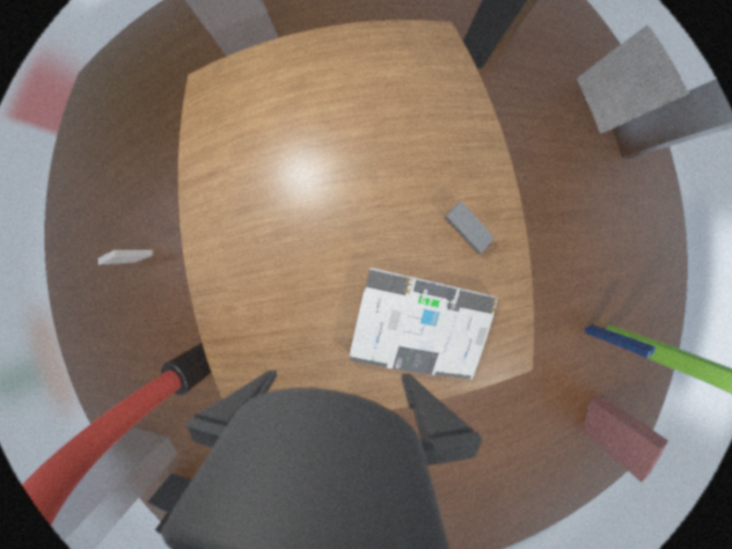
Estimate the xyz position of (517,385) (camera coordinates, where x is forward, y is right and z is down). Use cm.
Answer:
(141.5, 106.2, 77.6)

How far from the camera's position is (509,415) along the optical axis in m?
1.436

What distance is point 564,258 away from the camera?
134.6 cm

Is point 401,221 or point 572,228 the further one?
point 572,228

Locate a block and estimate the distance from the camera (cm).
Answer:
(469, 227), 41.0 cm

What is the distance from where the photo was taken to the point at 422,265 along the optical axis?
1.438ft

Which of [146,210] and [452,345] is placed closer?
[452,345]

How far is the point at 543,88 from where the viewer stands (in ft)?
4.064

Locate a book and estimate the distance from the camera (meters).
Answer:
(421, 326), 0.422 meters

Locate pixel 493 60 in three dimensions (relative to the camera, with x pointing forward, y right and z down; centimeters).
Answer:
(122.6, 97.5, -162.2)

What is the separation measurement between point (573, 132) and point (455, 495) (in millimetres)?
3211

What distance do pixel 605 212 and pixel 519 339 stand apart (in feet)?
6.345

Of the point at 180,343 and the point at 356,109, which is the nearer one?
the point at 356,109

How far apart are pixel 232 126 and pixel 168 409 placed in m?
2.266

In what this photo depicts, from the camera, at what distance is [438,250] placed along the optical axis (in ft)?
1.431

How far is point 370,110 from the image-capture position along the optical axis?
1.359 feet

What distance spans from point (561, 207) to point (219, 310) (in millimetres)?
1939

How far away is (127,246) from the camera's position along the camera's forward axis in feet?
4.357

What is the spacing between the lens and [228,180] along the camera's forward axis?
42.4 cm
